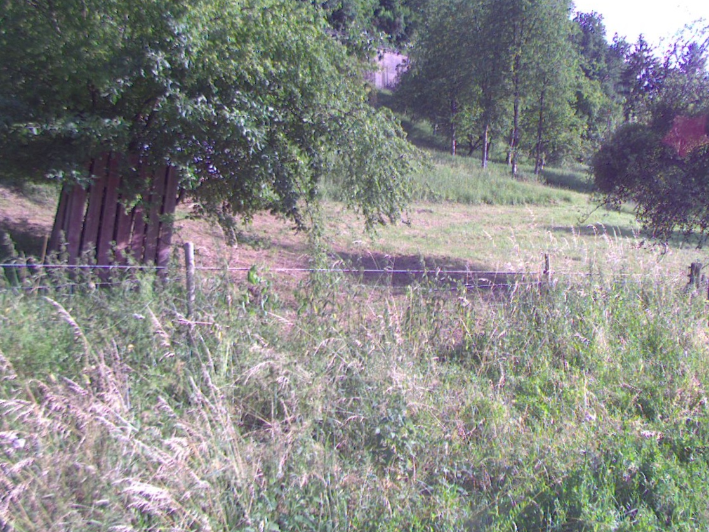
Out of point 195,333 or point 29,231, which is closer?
point 195,333

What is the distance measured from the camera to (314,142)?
29.6 ft

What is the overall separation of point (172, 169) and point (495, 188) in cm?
3150

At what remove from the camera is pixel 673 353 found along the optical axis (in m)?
6.92

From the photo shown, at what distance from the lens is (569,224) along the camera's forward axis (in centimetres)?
3062

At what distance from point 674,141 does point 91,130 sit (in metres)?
14.9

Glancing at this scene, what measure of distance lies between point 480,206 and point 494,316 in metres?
29.1

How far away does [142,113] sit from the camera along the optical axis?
9398 millimetres

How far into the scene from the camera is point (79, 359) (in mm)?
3905

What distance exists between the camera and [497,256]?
20.2 m

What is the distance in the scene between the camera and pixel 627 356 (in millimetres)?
7068

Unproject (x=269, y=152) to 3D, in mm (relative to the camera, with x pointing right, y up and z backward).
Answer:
(-1095, 1428, -8277)

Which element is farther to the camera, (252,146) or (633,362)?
(252,146)

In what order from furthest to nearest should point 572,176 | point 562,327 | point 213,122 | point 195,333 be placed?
1. point 572,176
2. point 213,122
3. point 562,327
4. point 195,333

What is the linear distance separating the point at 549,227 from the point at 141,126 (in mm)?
22936

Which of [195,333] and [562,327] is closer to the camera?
[195,333]

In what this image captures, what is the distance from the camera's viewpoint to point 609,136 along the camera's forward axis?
17184 millimetres

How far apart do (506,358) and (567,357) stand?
87 cm

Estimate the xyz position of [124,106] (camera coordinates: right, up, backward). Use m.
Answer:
(-2.91, 1.94, -8.19)

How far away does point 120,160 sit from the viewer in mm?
8146

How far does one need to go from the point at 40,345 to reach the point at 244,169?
5.37m

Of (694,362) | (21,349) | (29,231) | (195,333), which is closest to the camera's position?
(21,349)

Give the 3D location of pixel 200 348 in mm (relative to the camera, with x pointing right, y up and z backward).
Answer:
(-1036, -537, -4356)
